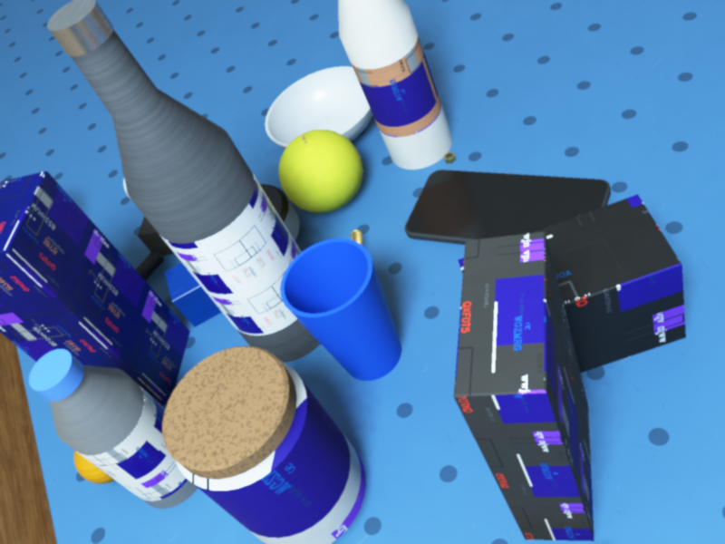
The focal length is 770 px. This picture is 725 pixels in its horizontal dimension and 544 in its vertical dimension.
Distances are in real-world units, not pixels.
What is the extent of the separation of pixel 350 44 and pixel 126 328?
281mm

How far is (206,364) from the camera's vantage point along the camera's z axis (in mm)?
461

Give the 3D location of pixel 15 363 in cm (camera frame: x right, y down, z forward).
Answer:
(-73.2, 19.2, 162.4)

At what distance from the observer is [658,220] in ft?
1.89

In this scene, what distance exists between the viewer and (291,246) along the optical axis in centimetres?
56.2

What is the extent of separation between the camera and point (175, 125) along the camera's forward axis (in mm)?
464

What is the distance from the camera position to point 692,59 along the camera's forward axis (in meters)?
0.67

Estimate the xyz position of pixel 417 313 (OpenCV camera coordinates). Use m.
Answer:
(0.043, 0.032, 0.598)

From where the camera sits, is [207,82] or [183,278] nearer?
[183,278]

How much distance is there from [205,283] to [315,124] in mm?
299

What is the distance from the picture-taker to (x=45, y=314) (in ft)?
1.75

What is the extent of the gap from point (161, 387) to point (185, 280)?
9.3 centimetres

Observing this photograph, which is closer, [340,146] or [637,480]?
[637,480]

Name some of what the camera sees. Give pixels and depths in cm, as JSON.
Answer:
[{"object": "bowl", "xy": [319, 107], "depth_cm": 79.9}, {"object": "phone", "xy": [498, 204], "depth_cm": 62.8}, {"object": "bottle", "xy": [111, 426], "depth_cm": 48.9}]

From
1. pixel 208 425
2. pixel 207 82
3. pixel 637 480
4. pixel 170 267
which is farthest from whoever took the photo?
pixel 207 82

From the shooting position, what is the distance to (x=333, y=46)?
0.88m

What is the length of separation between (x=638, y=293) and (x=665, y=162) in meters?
0.19

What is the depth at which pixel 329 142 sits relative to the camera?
2.171 ft
